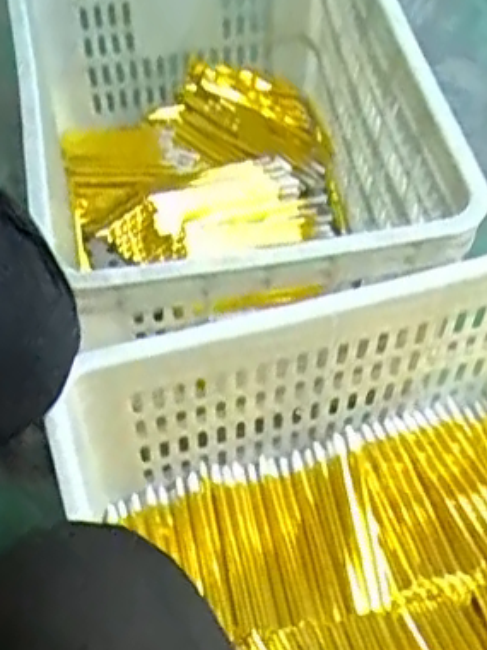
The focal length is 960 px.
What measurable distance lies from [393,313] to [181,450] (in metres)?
0.203

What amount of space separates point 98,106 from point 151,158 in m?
0.096

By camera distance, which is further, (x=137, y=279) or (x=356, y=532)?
(x=356, y=532)

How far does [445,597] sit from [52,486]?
0.352 metres

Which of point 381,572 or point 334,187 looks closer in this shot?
point 381,572

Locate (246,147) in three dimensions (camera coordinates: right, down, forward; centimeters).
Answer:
(0.3, -19.4, 111.0)

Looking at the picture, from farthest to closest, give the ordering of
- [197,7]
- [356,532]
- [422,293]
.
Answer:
1. [197,7]
2. [356,532]
3. [422,293]

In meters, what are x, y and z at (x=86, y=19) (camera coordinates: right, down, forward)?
(-0.174, -0.330, 1.097)

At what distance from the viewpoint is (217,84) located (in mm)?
1166

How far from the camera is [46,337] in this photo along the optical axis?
593mm

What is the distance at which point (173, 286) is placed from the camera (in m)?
0.731

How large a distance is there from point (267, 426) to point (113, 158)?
1.554 feet

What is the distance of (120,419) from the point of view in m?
0.728

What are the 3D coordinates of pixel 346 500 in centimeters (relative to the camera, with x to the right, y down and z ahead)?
(8.6, 14.7, 79.6)

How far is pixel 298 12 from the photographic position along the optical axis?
1157mm

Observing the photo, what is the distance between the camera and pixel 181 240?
968mm

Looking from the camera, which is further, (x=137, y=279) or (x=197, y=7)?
(x=197, y=7)

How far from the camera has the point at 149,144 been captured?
1.148m

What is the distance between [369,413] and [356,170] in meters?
0.323

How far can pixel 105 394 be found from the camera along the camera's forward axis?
0.690 m

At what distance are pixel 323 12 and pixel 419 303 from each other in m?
0.489

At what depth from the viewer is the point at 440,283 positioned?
716 millimetres

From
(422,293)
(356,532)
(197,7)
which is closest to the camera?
(422,293)
